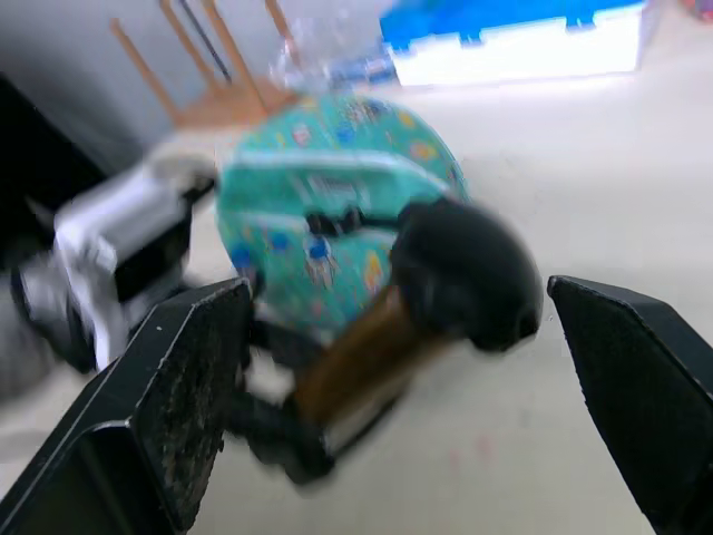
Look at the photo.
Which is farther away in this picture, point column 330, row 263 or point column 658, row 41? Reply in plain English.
I think point column 658, row 41.
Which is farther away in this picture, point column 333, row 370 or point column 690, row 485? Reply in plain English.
I think point column 333, row 370.
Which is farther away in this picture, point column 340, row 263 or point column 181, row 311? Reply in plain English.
I think point column 340, row 263.
